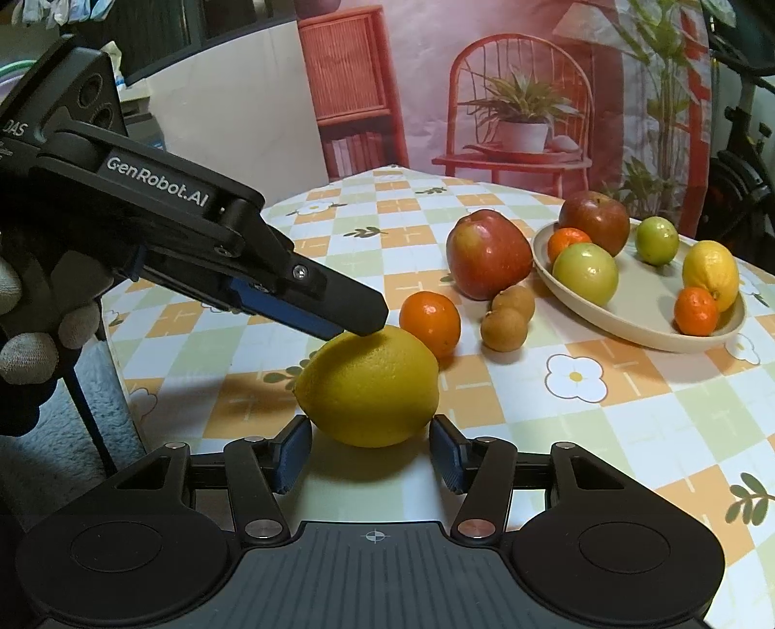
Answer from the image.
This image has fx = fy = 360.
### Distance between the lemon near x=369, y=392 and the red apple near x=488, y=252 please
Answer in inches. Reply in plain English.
Going straight from the lemon near x=369, y=392 to the red apple near x=488, y=252 covers 5.5 inches.

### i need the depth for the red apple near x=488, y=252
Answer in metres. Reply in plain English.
The depth of the red apple near x=488, y=252 is 0.218 metres.

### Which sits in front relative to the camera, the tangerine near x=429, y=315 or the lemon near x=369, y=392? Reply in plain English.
Comparing the tangerine near x=429, y=315 with the lemon near x=369, y=392, the nearer to the camera is the lemon.

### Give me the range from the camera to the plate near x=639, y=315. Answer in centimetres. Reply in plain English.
The camera sees the plate near x=639, y=315 at a depth of 20.9 centimetres.

